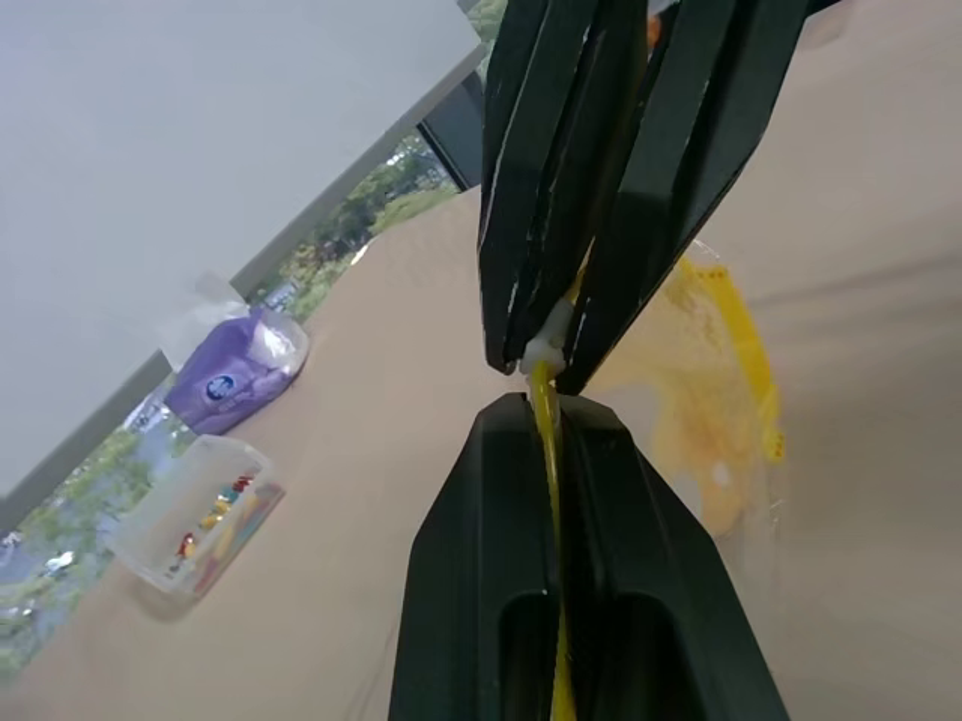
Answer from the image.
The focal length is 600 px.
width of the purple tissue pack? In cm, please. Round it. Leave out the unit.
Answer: 8
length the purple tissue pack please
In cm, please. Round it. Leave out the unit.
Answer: 14
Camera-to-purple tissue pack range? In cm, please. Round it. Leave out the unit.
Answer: 55
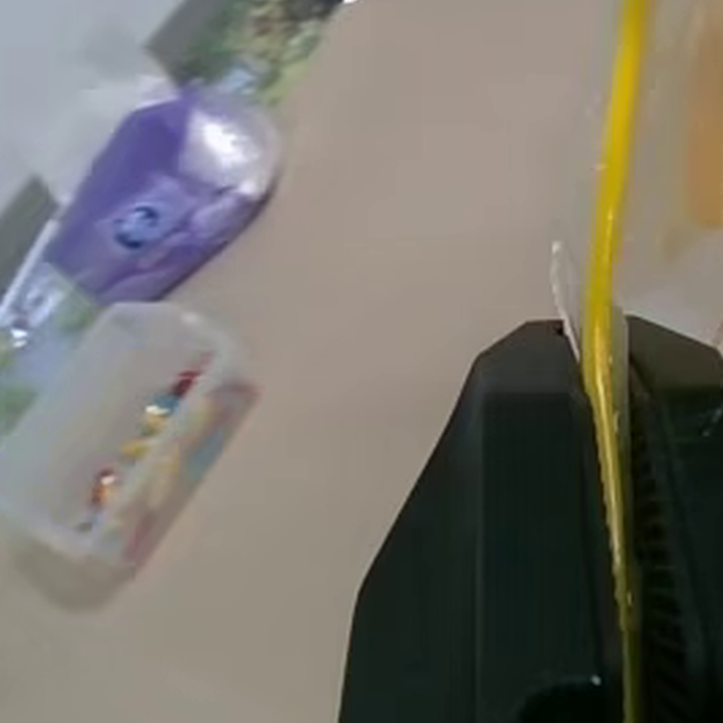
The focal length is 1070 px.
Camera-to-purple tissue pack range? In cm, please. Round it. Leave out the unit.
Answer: 57
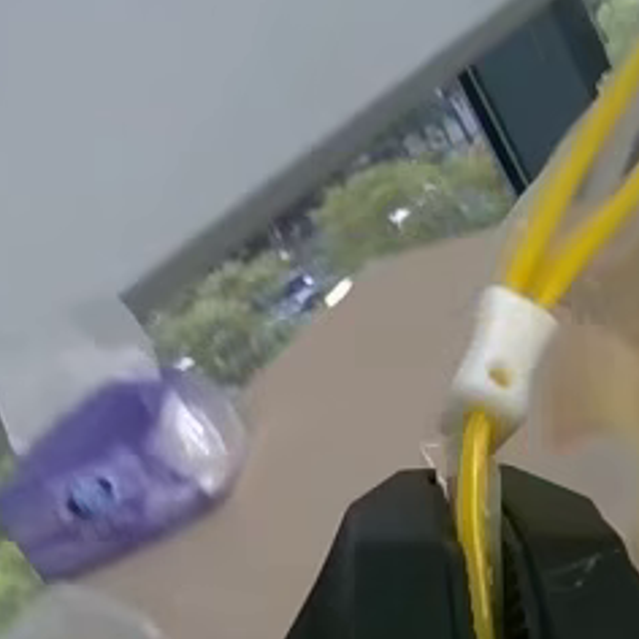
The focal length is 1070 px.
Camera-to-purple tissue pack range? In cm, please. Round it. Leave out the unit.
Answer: 57
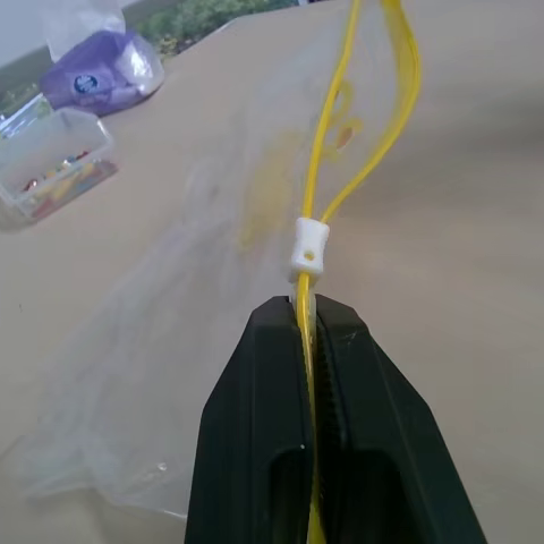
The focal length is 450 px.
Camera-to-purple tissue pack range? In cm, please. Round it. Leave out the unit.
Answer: 50
